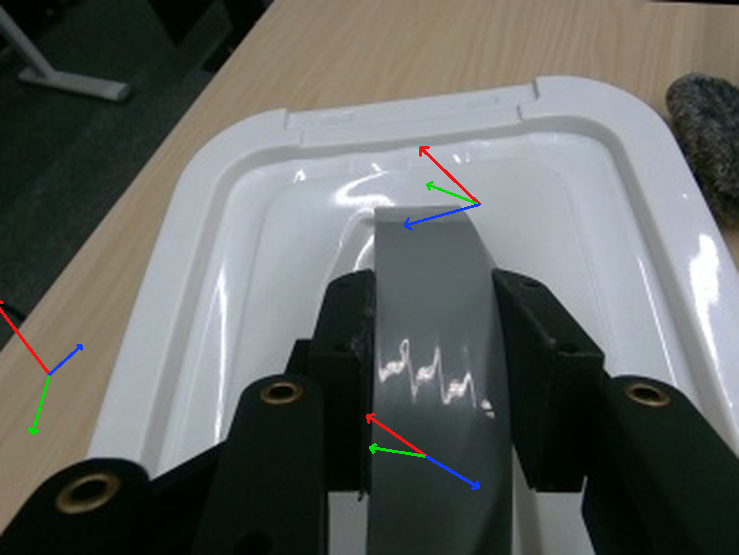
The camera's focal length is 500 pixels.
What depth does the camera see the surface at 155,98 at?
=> 167.4cm
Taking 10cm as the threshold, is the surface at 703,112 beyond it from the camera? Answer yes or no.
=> yes
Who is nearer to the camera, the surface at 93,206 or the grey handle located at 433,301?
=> the grey handle located at 433,301
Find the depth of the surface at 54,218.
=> 146.5cm
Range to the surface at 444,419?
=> 8.5cm
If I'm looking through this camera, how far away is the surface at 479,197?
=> 18.0cm
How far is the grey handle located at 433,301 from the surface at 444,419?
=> 2.4cm
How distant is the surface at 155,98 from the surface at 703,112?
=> 171.5cm
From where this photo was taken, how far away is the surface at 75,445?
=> 31.3cm
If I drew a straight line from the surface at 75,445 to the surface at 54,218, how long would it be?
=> 138.7cm
